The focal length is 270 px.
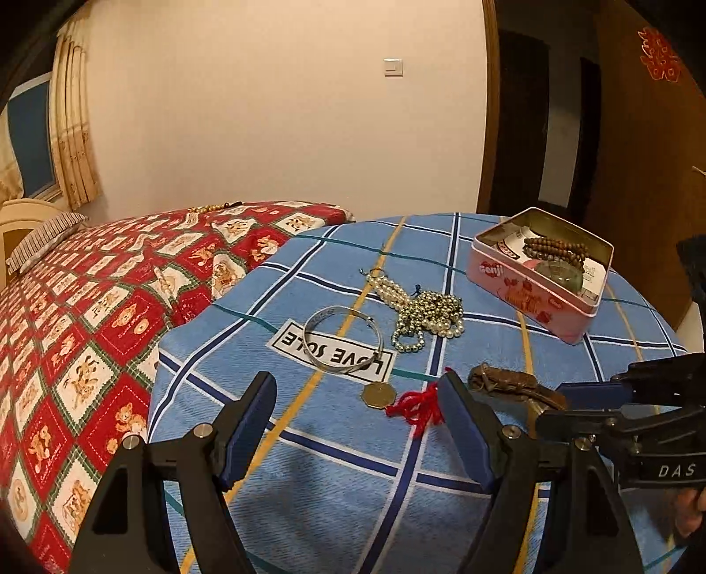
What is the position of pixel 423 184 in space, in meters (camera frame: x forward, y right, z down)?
(1.251, 0.342, -0.607)

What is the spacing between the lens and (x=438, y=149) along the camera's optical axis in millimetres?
1121

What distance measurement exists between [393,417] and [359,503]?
0.062 meters

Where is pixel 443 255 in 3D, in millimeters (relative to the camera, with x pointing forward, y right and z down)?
(315, 106, -59)

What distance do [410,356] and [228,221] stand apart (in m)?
0.405

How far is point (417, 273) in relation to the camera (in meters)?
0.289

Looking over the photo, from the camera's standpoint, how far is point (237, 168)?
1364 mm

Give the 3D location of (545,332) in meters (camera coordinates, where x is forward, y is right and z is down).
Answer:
(0.215, 0.182, 0.027)

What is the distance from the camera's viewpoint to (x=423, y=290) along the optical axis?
265mm

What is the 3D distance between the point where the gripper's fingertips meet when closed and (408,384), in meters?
0.068

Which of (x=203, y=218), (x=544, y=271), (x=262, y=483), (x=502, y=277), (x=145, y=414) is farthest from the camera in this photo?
(x=203, y=218)

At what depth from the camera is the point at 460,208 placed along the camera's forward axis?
4.212ft

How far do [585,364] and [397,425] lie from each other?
0.609 feet

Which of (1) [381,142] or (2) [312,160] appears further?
(2) [312,160]

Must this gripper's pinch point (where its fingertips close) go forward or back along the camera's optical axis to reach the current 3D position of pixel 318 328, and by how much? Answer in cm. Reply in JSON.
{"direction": "forward", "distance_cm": 10.0}

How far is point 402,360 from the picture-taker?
0.202m

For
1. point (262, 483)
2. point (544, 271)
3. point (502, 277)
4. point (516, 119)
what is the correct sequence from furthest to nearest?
point (516, 119) → point (544, 271) → point (502, 277) → point (262, 483)

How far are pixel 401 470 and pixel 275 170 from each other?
155.3 cm

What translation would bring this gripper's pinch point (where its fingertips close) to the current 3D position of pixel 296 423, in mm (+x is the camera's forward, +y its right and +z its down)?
(24, -36, 39)

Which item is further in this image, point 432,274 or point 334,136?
point 334,136

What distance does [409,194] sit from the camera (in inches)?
51.18

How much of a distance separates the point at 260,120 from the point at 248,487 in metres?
1.587

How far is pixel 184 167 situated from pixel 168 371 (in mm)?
1868

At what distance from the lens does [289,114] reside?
1.128 metres

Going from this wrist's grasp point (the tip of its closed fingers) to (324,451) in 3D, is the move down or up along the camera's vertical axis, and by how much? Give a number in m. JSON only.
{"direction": "down", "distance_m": 0.049}

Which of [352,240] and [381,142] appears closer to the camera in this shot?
[352,240]

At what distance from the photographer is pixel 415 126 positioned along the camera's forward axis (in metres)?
1.071
